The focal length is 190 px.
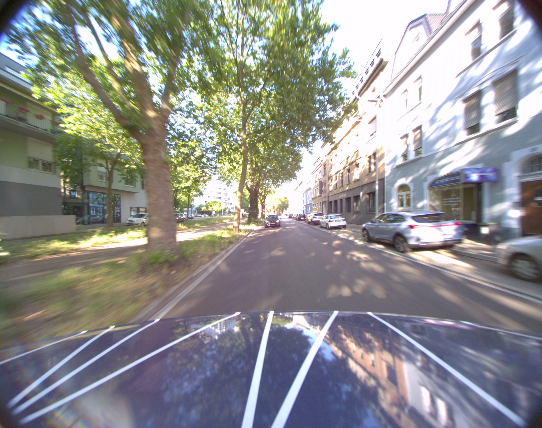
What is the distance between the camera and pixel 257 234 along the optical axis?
51.1ft

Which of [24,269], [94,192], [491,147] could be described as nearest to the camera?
[24,269]

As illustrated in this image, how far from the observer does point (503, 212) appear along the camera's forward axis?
7.82 meters

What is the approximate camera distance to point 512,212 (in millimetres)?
7570

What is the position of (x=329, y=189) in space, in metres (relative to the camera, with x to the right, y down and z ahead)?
(9.85, -4.63, 32.74)

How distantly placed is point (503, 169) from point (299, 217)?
30.9 meters

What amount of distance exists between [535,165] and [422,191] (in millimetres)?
5085

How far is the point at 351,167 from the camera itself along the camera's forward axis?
76.2 feet

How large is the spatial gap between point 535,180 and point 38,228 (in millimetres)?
24718

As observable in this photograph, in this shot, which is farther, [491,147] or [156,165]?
[491,147]

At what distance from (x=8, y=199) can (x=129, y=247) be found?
52.7 ft

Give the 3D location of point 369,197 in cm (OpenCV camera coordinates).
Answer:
(979, -188, 1920)

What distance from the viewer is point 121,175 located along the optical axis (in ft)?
66.8

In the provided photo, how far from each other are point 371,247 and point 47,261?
12113mm

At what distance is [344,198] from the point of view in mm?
25338

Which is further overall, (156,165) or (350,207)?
(350,207)

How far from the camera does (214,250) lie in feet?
24.9

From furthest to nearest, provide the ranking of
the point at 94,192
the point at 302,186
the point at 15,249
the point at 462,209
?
the point at 302,186, the point at 94,192, the point at 462,209, the point at 15,249

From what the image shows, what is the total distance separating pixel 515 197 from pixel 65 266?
1561cm

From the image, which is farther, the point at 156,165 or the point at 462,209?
the point at 462,209

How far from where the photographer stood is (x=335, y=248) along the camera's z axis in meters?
9.06

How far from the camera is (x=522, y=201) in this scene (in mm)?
7405

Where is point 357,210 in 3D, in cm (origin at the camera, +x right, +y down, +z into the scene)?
(1005, -60, 2251)
